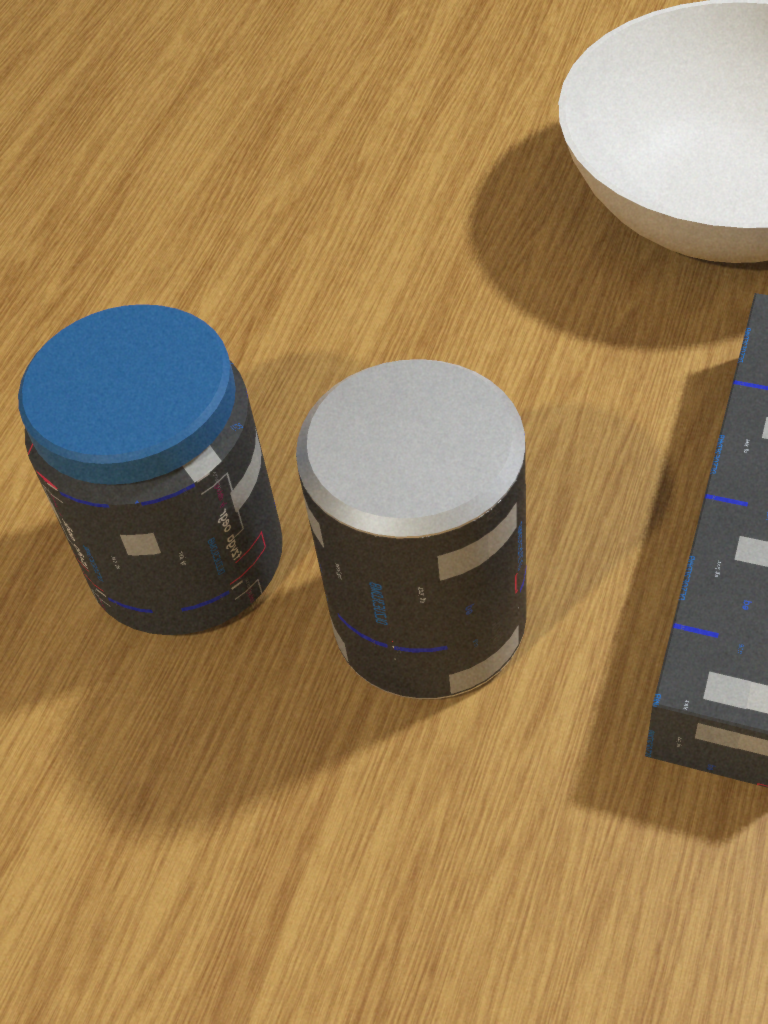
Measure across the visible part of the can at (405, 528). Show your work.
Actual span ~ 7.2 cm
Edges: (311, 529), (525, 528)
Span in the image = sqrt((525 - 311)**2 + (529 - 528)**2) = 214 px
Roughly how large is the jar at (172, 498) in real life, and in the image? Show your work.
Actual span ~ 12.6 cm
Edges: (87, 316), (229, 618)
Span in the image = sqrt((229 - 87)**2 + (618 - 316)**2) = 334 px
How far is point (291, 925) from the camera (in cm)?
45.2
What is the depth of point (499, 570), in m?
0.45
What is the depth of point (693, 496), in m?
0.54
